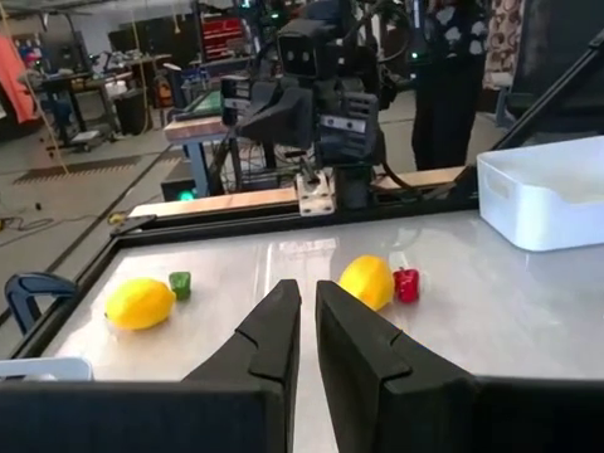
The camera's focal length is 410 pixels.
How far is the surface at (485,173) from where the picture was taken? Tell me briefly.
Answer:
Close to 20.8 inches.
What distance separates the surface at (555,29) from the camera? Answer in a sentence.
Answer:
The surface at (555,29) sits about 85.5 inches away.
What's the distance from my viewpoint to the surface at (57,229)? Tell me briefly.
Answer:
About 115.6 inches from the camera.
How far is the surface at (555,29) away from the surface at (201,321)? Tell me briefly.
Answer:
98.3 inches or so.
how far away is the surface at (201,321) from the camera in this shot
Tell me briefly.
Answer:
Depth: 16.6 inches.
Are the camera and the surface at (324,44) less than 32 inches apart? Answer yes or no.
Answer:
yes
